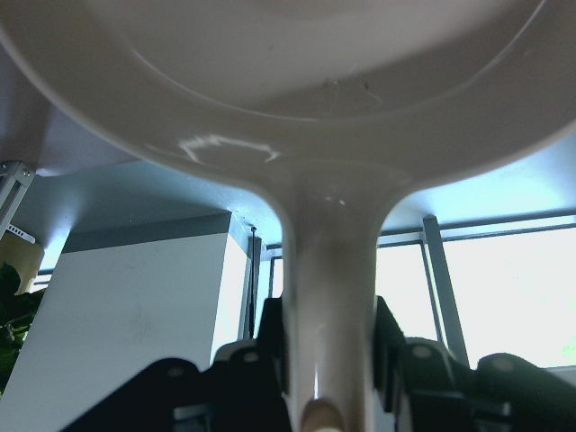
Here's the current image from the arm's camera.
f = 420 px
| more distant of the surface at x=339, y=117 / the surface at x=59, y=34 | The surface at x=339, y=117. |
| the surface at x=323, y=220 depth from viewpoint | 14.1 centimeters. |
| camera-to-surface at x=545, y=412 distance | 8.8 centimeters. |
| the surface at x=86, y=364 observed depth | 144.9 centimeters. |
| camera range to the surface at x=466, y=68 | 17.2 centimeters. |
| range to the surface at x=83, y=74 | 14.5 centimeters. |
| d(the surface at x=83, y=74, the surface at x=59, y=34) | 1.5 centimeters. |
